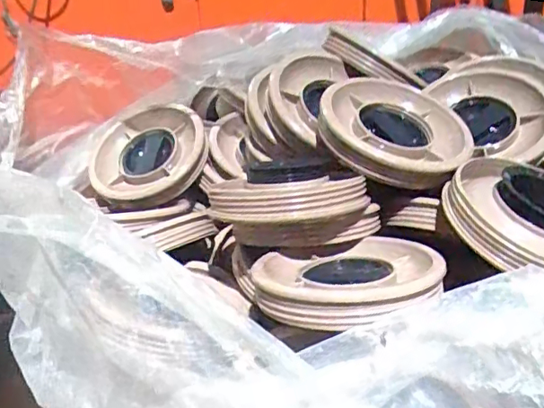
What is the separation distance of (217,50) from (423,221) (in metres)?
0.272

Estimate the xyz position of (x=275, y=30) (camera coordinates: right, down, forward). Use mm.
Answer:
(4, -194, 612)

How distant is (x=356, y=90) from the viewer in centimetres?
45.3

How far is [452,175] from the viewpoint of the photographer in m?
0.405

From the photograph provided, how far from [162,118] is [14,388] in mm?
897

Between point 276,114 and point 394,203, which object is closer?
point 394,203

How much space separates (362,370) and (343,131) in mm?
211

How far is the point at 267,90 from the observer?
49.4 centimetres

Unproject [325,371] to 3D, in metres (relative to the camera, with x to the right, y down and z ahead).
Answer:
(0.029, 0.090, 0.295)

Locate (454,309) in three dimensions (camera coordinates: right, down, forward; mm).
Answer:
(98, 57, 294)

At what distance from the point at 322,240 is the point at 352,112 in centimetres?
11.5

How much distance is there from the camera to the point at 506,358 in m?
0.265

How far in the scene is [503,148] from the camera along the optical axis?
471mm

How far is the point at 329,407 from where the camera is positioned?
0.940 feet

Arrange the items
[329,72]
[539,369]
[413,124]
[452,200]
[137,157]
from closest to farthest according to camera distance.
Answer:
[539,369], [452,200], [413,124], [329,72], [137,157]

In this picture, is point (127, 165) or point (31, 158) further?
point (127, 165)

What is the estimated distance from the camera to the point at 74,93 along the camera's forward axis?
0.546 metres

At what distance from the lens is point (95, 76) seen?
0.583 metres

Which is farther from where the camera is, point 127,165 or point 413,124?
point 127,165

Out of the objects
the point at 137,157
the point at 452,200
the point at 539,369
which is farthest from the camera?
the point at 137,157

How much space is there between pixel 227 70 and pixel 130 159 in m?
0.139

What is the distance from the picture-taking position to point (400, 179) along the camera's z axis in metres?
0.417

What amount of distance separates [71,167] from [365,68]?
12.02 inches
